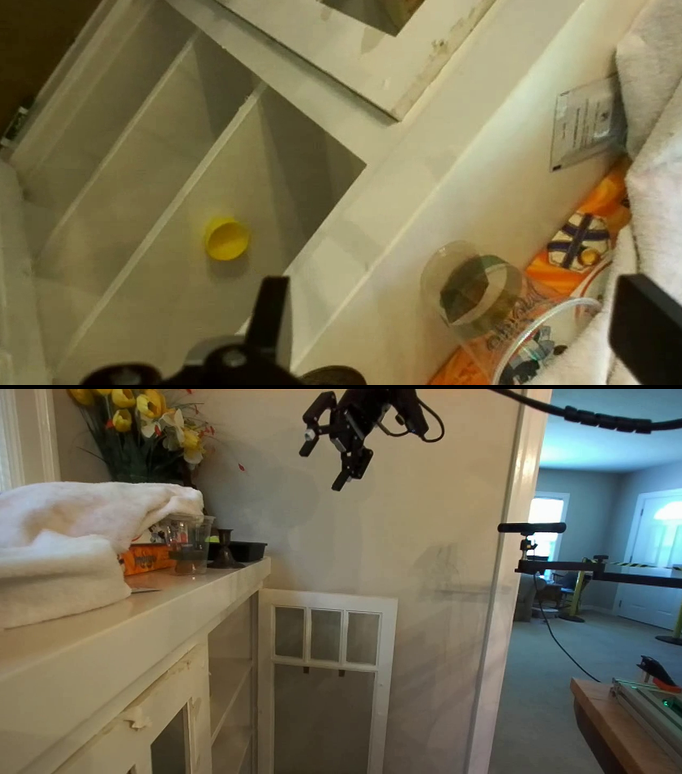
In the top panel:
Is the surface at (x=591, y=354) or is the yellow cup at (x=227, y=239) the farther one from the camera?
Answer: the yellow cup at (x=227, y=239)
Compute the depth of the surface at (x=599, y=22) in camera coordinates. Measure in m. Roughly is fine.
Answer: approximately 0.42 m
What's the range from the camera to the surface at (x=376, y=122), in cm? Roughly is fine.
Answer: approximately 52 cm
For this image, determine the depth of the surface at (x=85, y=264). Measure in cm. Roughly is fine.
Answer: approximately 104 cm
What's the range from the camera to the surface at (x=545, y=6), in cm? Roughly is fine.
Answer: approximately 43 cm
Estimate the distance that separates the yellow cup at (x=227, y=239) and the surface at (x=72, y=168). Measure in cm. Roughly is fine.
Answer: approximately 55 cm
